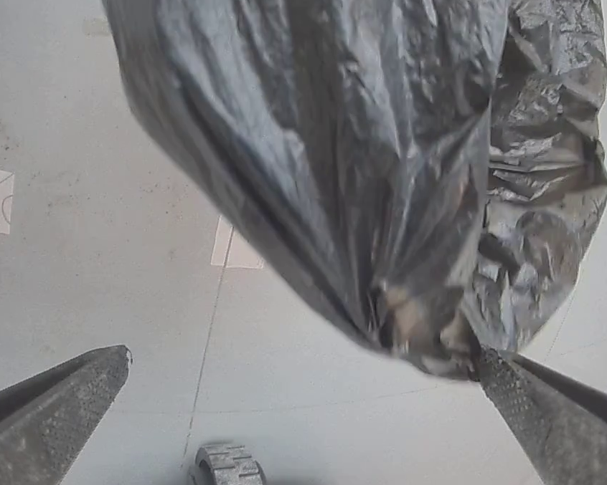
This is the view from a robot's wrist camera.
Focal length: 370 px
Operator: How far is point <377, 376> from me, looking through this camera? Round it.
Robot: 54 centimeters
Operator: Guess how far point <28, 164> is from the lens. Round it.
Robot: 27 centimeters
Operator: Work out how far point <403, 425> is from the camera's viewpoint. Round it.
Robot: 63 centimeters
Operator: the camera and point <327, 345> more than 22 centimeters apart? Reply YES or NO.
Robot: YES
